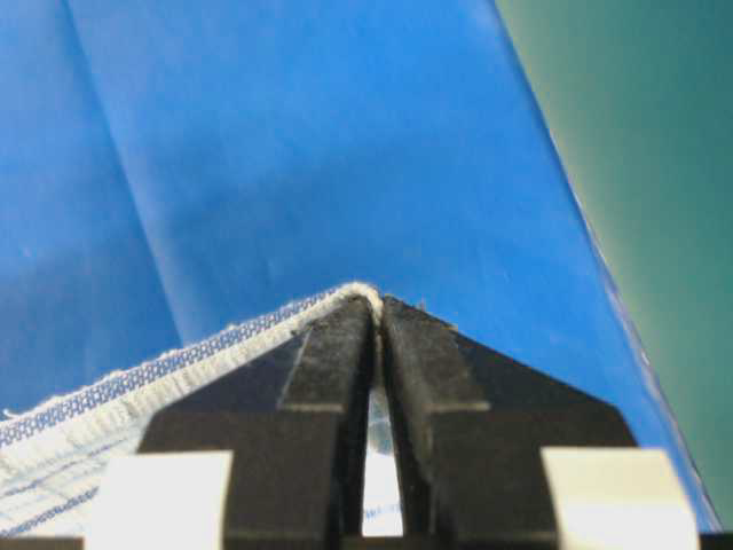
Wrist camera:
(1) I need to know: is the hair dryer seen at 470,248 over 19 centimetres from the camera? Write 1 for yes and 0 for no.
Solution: I can't spot any hair dryer.
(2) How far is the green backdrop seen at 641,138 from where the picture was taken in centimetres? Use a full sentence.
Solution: The green backdrop seen at 641,138 appears at a camera distance of 31.3 centimetres.
